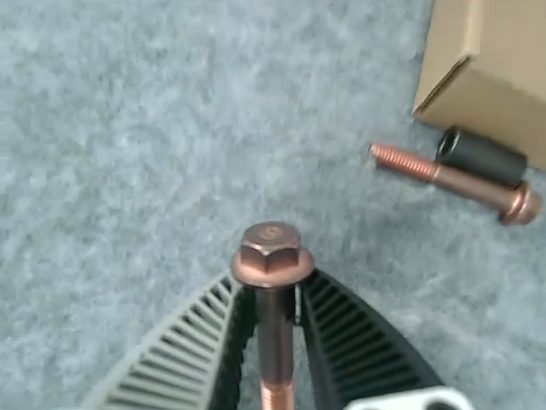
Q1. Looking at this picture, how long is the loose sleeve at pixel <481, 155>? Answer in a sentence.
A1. In real life, the loose sleeve at pixel <481, 155> is about 37 mm long.

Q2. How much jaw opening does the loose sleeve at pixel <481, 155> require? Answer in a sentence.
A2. The physical width of the loose sleeve at pixel <481, 155> comes out to 16 mm.

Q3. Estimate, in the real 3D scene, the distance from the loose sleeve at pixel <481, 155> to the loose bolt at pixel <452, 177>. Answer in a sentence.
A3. A straight line from the loose sleeve at pixel <481, 155> to the loose bolt at pixel <452, 177> would be 14 mm long.

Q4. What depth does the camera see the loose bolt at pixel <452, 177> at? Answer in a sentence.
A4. Looking through the camera, the loose bolt at pixel <452, 177> is about 186 mm away.

